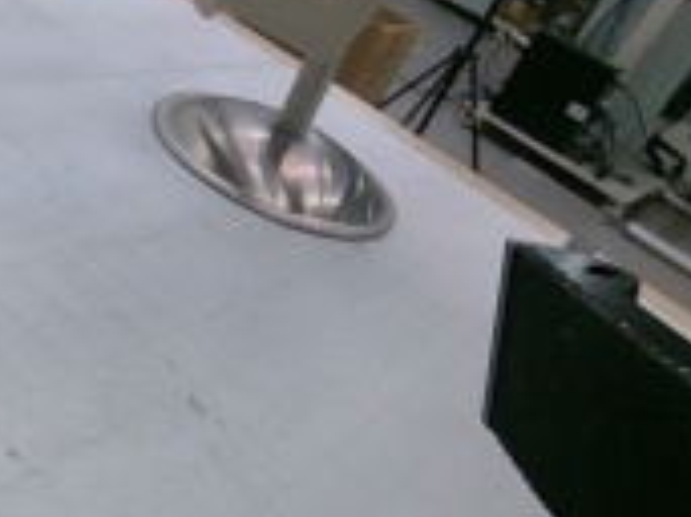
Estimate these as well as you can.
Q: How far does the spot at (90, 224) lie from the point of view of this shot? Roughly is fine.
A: 0.35 metres.
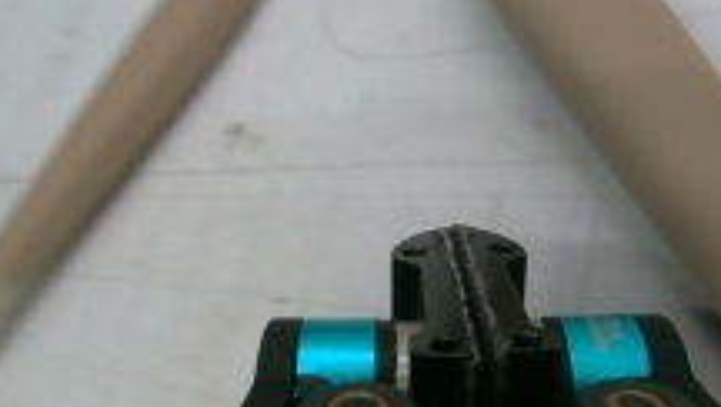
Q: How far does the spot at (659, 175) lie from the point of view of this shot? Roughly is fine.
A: 0.10 metres.
